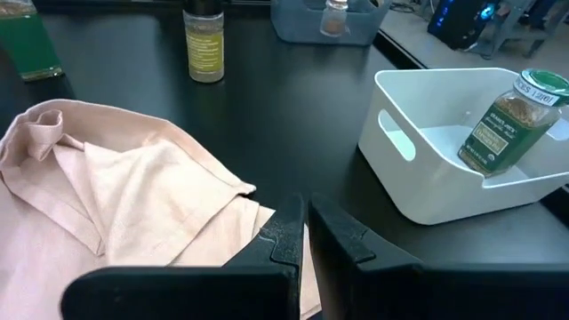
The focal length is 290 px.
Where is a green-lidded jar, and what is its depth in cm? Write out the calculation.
Position in the image: (511, 125)
Endpoints: (494, 101), (536, 141)
Size in the image = sqrt((536 - 494)^2 + (141 - 101)^2) = 58 px
Actual size ≈ 5.5 cm
Distance = focal length * actual size / size in the image = 290 * 5.5 / 58 = 27.5 cm
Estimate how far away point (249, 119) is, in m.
0.337
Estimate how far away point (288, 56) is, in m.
0.463
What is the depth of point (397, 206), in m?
0.267
